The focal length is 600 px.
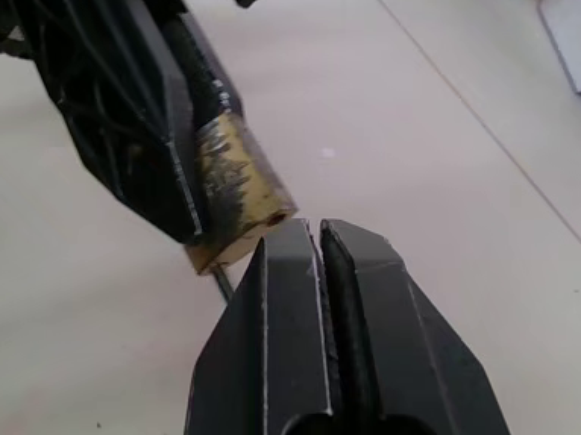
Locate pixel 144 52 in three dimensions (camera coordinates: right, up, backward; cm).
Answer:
(-2.7, 3.1, -10.9)

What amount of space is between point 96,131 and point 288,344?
0.071m

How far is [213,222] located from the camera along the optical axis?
112 mm

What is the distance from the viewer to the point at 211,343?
70mm

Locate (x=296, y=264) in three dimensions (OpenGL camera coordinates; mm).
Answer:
(1, -6, -76)

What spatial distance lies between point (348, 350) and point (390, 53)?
0.902 ft

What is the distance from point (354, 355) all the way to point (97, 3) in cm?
8.4

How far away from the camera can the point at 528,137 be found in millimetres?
307

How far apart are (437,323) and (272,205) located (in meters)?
0.045

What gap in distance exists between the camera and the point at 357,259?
0.256 feet

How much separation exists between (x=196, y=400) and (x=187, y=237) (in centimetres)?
4.9

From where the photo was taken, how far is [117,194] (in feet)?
0.386

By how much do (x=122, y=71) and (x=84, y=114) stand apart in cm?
1.3

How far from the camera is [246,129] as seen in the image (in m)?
0.119

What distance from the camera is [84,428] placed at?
0.160 metres

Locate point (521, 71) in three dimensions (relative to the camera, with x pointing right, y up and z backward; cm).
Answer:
(13.0, 8.2, -34.5)

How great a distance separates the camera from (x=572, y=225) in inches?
10.78

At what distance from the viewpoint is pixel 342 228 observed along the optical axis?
0.090 metres
